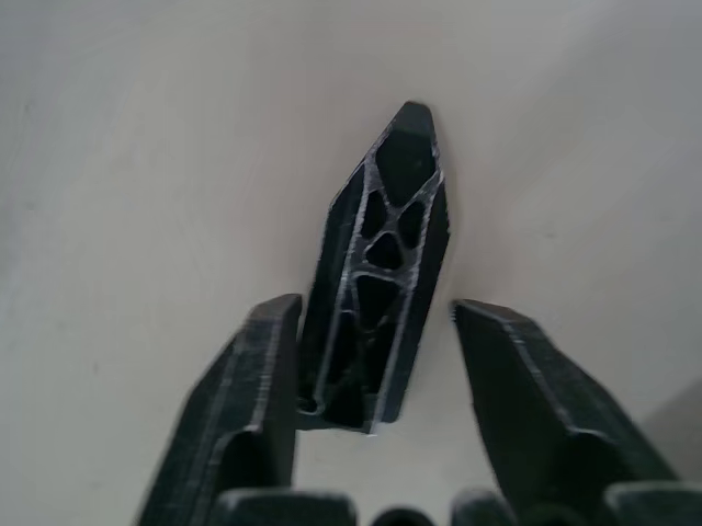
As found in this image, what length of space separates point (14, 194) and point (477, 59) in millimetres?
110

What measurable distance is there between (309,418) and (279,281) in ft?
0.102

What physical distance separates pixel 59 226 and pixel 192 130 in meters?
0.043

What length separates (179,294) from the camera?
0.105 meters

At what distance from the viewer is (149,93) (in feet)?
0.301

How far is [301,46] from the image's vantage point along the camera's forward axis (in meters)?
0.087

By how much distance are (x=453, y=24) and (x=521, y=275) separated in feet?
0.177

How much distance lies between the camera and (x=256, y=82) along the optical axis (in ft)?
0.296

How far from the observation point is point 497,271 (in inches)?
3.70

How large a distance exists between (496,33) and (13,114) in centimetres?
10.6

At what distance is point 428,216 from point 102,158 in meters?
0.076

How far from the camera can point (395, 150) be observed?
0.291 ft

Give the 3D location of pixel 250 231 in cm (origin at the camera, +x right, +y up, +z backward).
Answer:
(-2.4, 0.7, -9.9)

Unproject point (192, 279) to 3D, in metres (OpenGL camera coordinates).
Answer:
(-0.039, -0.005, -0.104)

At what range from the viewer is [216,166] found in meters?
0.096

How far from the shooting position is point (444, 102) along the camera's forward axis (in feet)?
0.287

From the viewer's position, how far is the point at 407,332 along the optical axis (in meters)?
0.089

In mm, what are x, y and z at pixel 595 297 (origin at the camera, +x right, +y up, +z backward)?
(53, -8, -93)
